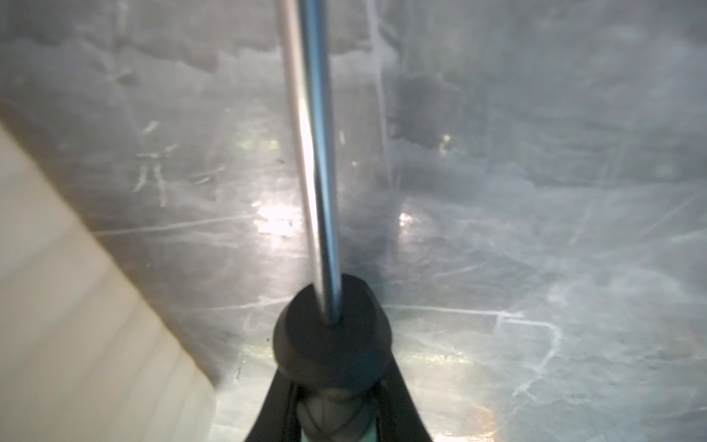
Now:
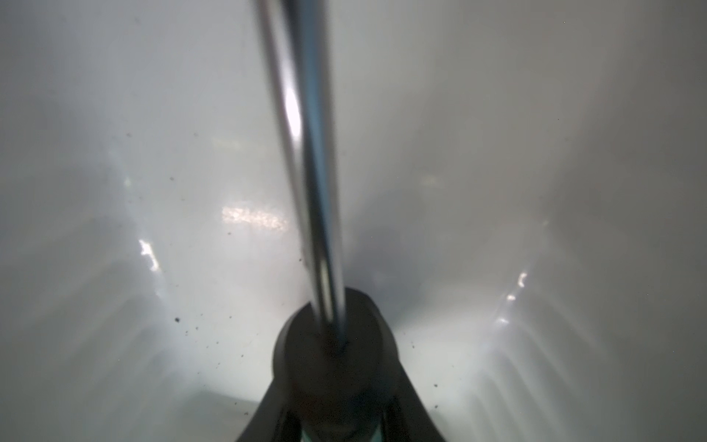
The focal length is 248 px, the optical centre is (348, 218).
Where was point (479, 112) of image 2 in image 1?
out of view
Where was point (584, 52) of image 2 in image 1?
out of view
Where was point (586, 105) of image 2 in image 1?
out of view
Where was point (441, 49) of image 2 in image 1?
out of view
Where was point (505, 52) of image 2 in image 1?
out of view
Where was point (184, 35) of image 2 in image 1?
out of view
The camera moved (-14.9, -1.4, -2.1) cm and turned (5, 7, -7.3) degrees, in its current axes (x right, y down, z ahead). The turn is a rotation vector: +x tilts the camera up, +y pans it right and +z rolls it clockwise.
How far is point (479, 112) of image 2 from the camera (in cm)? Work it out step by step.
In image 1: out of view, so can't triangulate
Depth ≈ 6.2 cm
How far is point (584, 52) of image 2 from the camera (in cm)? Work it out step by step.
In image 1: out of view, so can't triangulate
Depth ≈ 5.5 cm
